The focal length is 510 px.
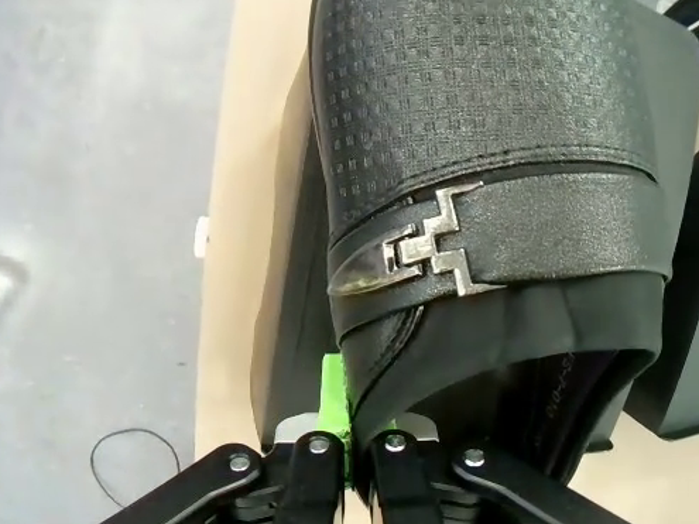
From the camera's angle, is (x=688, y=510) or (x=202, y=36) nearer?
(x=688, y=510)

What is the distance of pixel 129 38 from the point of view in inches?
41.79

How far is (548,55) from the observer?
93mm

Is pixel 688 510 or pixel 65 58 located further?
pixel 65 58

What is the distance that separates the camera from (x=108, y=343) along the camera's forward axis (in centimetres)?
106.8

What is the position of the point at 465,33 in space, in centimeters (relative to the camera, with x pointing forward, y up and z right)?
(9.5, 4.7, 2.4)

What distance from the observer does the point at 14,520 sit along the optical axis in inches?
39.69

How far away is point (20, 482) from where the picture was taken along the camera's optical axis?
1.015m

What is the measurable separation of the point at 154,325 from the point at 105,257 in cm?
19.1

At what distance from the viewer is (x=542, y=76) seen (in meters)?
0.093

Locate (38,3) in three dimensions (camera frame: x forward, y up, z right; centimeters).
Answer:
(100.5, 65.1, -78.7)

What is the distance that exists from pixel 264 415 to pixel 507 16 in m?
0.195

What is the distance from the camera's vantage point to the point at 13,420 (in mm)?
1014

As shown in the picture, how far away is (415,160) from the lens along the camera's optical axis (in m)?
0.099

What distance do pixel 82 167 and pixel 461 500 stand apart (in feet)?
3.844

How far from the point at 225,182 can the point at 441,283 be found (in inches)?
8.16

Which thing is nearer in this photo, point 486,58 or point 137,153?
point 486,58

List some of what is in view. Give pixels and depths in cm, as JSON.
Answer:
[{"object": "shoe", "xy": [482, 117], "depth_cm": 9.5}]
